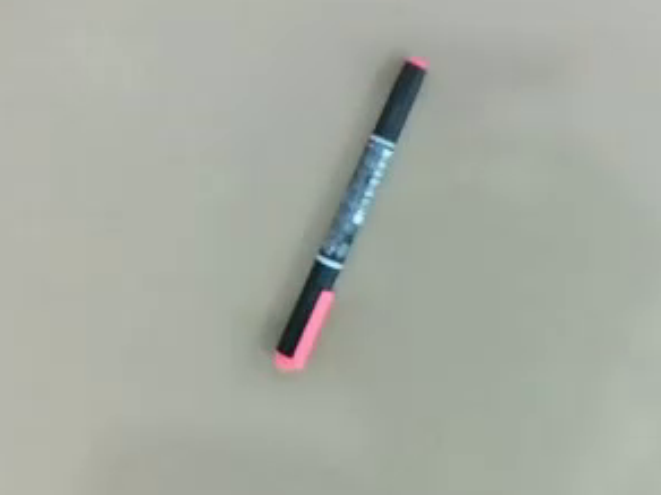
The camera's distance to the point at (623,73) comes out to 32.6 cm.
The Euclidean distance from the point at (132,41) to the point at (281,270) measures 10.9 cm.
The scene depth at the point at (458,75) is 32.1 cm.
The range from the camera to the point at (184,91) is 31.3 cm.
The scene depth at the point at (365,376) is 34.6 cm.
